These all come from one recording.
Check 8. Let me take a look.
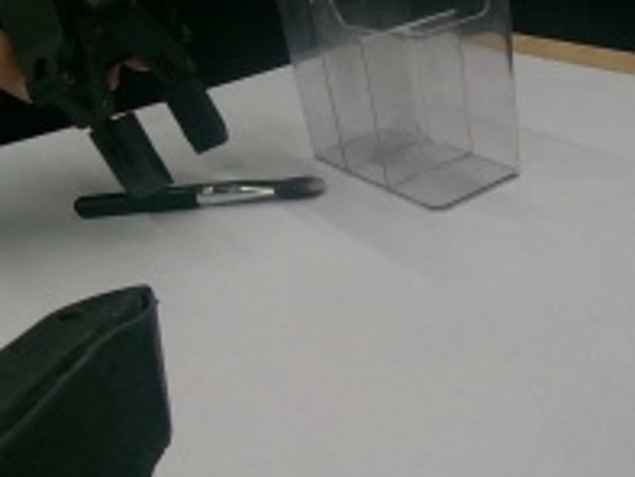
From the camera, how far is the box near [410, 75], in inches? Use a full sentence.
The box near [410, 75] sits 12.3 inches from the camera.
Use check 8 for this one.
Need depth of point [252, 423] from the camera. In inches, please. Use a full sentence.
The depth at point [252, 423] is 9.1 inches.
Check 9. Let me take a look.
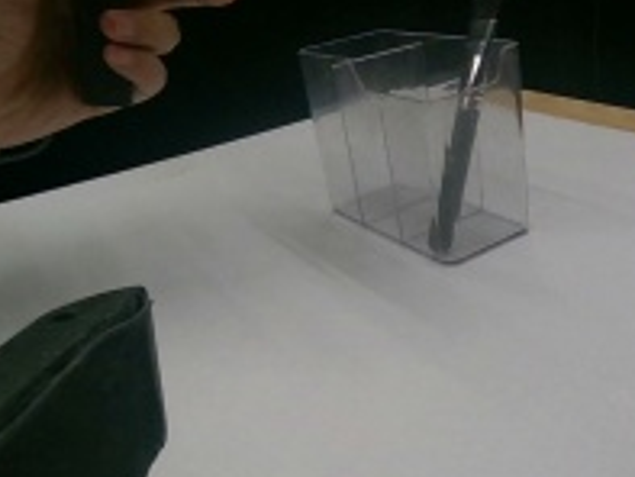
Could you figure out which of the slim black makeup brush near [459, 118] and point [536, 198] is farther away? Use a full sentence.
In terms of distance to the camera, between the slim black makeup brush near [459, 118] and point [536, 198] the larger belongs to point [536, 198].
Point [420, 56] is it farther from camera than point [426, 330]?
Yes
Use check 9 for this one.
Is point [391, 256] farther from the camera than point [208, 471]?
Yes
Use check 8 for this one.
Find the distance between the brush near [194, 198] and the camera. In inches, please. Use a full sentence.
The distance from the camera to the brush near [194, 198] is 15.8 inches.
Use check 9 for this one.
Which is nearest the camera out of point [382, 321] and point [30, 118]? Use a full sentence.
Between point [382, 321] and point [30, 118], the one that comes first in depth is point [382, 321].
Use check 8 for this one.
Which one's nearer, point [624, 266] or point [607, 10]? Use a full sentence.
Weighing point [624, 266] against point [607, 10] for camera distance, the nearer is point [624, 266].
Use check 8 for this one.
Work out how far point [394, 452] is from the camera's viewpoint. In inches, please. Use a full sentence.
The depth at point [394, 452] is 8.1 inches.
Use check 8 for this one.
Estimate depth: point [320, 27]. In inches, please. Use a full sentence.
The depth of point [320, 27] is 14.3 inches.
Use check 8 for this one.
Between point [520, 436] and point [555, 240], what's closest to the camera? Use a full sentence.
Between point [555, 240] and point [520, 436], the nearer to the camera turns out to be point [520, 436].
